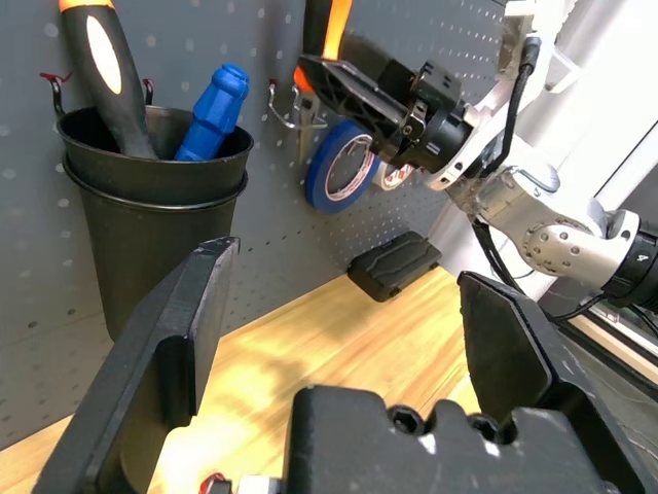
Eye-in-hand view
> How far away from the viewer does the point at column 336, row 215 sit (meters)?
roughly 0.501 meters
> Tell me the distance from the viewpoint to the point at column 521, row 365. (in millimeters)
roughly 91 millimeters
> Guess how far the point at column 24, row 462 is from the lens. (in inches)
roughly 12.4 inches
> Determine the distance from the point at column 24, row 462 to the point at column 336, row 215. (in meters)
roughly 0.371 meters
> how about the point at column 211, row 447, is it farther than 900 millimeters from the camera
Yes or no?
no
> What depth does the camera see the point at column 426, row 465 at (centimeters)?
roughly 5.6 centimeters
